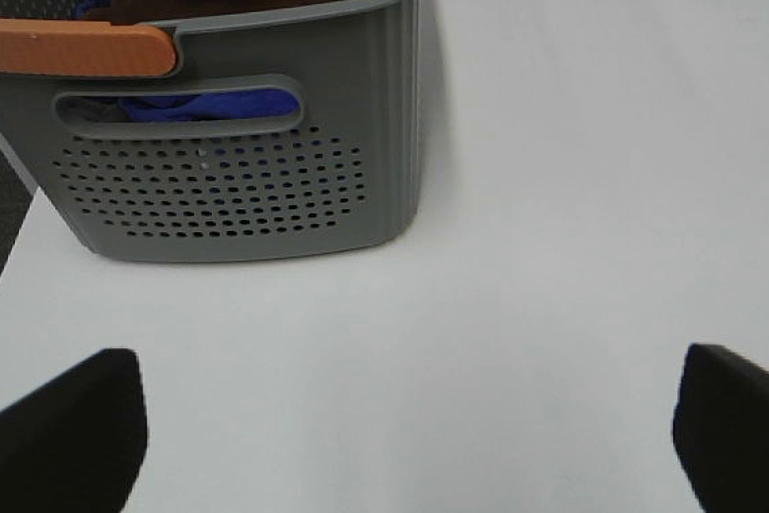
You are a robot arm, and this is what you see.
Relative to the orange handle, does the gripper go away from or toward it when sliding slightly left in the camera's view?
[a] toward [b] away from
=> [a] toward
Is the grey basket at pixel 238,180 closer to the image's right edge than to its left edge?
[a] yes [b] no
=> [b] no
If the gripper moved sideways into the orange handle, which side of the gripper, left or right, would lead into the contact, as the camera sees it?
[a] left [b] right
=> [a] left
